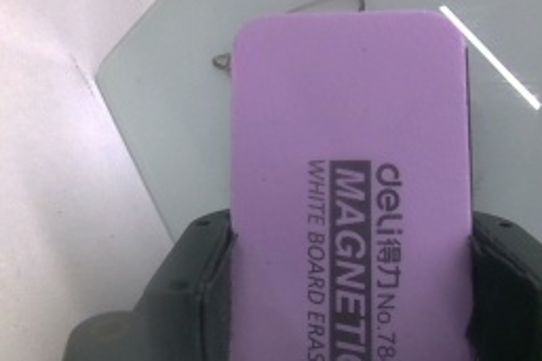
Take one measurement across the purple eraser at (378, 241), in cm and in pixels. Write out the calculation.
Real size ≈ 4.0 cm
Edges: (237, 241), (467, 241)
Size in the image = 467 − 237 = 230 px
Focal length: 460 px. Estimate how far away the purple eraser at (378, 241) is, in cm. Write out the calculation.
Distance = focal length × real size ÷ size in the image = 460 × 4.0 ÷ 230 = 8.0 cm
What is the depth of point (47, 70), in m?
0.17
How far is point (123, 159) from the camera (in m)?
0.16
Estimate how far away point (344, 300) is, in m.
0.08
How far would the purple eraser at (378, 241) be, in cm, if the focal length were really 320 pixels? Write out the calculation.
Distance = focal length × real size ÷ size in the image = 320 × 4.0 ÷ 230 = 5.6 cm
